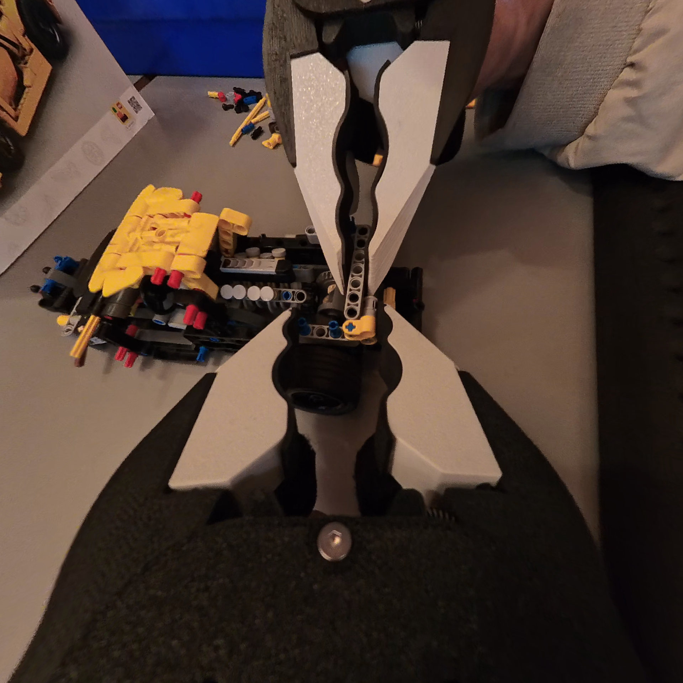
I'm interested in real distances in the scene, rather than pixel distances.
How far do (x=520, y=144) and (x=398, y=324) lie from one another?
0.708 ft

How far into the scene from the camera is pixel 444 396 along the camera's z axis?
0.085 m

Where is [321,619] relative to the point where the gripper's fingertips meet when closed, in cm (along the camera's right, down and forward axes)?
(-0.3, 5.4, -11.1)

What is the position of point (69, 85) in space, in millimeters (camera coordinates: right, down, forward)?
(-247, -232, 260)

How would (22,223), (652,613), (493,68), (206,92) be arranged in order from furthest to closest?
(206,92) → (22,223) → (493,68) → (652,613)

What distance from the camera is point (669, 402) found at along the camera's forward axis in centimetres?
13.6

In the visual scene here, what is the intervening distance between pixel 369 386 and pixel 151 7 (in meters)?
0.466

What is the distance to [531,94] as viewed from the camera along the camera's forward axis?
189 mm

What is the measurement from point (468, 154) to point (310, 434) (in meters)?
0.275

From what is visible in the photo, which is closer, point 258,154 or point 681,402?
point 681,402

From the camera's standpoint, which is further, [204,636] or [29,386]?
[29,386]

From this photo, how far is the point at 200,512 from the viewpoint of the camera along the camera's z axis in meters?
0.057

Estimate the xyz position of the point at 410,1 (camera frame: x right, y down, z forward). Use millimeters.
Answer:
(25, -123, 104)

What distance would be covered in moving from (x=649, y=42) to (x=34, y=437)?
425mm

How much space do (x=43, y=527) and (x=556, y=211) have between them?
0.384 m

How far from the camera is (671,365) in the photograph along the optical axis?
0.143m

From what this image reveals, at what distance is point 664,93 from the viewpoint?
0.166 m

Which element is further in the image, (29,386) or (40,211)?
(40,211)

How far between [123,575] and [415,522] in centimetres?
5.1

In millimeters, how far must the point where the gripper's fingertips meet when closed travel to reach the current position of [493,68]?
164

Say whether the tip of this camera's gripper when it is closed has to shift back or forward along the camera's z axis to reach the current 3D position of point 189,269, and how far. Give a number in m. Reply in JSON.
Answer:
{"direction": "back", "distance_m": 0.022}

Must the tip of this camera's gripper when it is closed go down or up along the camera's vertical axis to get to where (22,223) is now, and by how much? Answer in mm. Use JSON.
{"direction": "up", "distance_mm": 86}

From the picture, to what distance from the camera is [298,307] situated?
0.505ft

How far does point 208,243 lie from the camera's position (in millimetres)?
137

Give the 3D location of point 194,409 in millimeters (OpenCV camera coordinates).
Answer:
(-41, 19, 80)

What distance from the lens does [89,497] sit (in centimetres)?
15.6

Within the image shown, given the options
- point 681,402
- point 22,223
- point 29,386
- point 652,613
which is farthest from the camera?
point 22,223
